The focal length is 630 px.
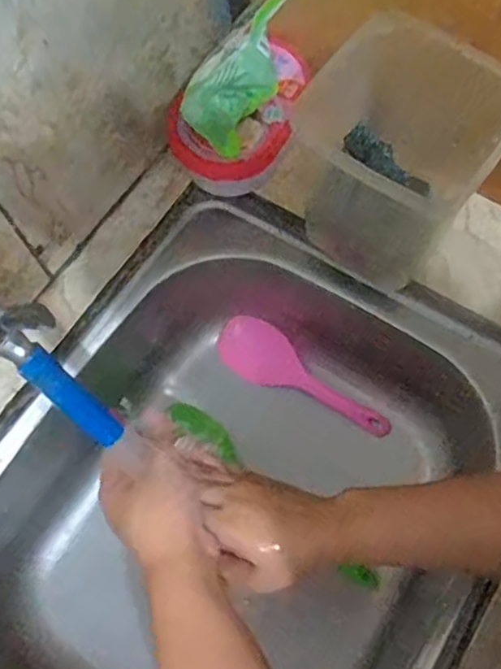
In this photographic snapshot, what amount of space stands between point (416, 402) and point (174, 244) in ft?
0.911

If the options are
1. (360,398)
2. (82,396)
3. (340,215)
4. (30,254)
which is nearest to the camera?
(82,396)

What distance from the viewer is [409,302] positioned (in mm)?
552

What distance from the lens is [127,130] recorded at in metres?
0.535

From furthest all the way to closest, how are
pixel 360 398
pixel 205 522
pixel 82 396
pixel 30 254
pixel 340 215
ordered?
1. pixel 360 398
2. pixel 340 215
3. pixel 30 254
4. pixel 205 522
5. pixel 82 396

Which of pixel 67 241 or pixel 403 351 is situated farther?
pixel 403 351

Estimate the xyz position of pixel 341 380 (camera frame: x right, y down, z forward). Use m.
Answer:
(0.094, 0.048, 0.640)

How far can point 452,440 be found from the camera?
1.950ft

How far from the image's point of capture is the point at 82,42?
1.441ft

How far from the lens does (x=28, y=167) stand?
45.7 centimetres

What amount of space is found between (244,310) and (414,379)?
0.187 metres

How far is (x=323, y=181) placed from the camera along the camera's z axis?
21.95 inches

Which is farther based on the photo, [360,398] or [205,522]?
[360,398]

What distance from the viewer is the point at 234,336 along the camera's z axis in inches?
26.09

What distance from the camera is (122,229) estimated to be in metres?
0.577

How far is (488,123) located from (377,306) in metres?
0.174

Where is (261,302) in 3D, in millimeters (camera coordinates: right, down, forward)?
(12, -32, 647)

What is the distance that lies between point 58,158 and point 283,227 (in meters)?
0.202

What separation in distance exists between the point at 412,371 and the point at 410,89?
252 millimetres

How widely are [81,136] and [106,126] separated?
0.093 feet

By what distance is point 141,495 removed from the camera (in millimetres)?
391

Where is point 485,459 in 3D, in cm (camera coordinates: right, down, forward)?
(22.5, 12.0, 57.7)

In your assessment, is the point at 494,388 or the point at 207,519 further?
the point at 494,388
